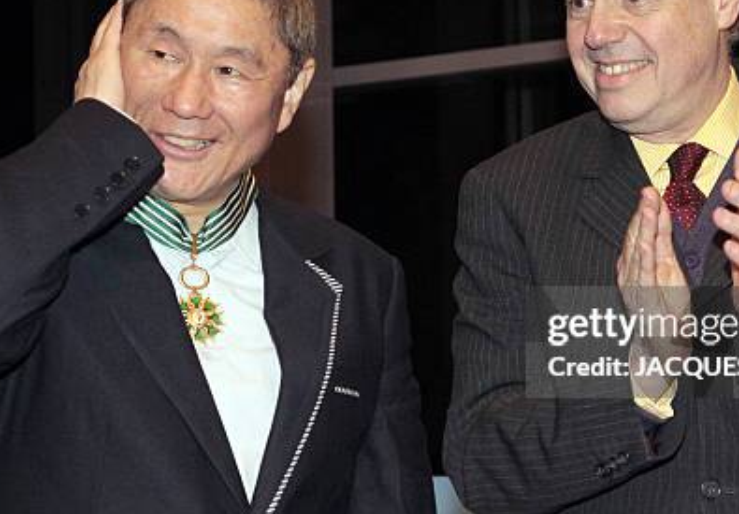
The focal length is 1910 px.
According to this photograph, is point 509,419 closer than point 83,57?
Yes

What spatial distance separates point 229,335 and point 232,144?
0.28m

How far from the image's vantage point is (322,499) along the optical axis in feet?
8.97

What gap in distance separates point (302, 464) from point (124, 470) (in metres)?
0.25

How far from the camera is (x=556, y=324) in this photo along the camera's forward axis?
2682 millimetres

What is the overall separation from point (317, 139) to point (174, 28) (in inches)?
138

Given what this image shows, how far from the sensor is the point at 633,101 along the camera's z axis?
2.73m

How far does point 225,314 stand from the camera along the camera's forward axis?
2750mm

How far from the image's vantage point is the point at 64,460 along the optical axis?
2561mm

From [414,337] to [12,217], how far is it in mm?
4062

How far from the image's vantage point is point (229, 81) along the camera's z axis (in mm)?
2786

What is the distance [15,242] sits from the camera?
2.45m

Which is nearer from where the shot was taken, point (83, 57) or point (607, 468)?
point (607, 468)

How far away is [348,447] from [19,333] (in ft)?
1.77

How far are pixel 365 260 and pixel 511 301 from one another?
31cm

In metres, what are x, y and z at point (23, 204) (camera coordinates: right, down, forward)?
(-0.44, -0.07, 2.47)

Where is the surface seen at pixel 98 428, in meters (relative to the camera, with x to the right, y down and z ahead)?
(-0.36, 0.23, 2.57)

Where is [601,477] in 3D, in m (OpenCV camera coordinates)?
(0.31, 0.29, 2.53)

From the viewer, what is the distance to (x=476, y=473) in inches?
105

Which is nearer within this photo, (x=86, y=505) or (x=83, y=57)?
(x=86, y=505)

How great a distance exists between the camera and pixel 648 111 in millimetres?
2743
